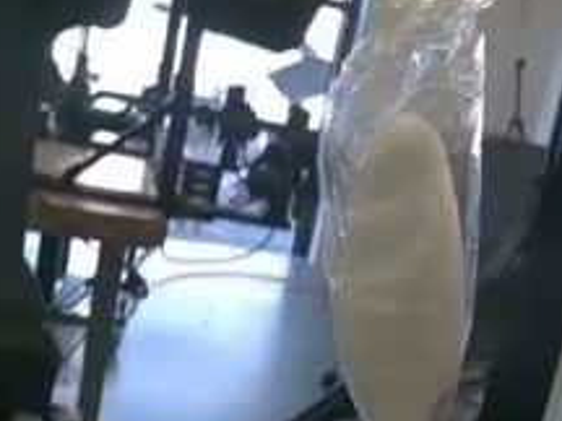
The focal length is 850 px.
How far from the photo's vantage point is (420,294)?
94 millimetres

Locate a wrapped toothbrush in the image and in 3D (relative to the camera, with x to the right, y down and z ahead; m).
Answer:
(396, 315), at (0.013, 0.012, 0.094)

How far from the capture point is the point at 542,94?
460.2 cm

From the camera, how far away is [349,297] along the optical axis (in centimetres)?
9.6

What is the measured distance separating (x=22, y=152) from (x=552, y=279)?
349mm

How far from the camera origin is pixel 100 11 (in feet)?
0.662

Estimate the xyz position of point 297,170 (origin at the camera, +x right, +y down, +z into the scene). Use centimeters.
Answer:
(3.9, -8.4, 186.2)

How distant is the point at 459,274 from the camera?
9.5 cm

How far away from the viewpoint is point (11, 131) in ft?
1.662

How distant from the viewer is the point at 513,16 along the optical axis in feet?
14.940

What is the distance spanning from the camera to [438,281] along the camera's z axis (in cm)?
9.4

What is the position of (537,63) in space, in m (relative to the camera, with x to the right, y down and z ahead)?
(1.386, -0.785, 4.582)
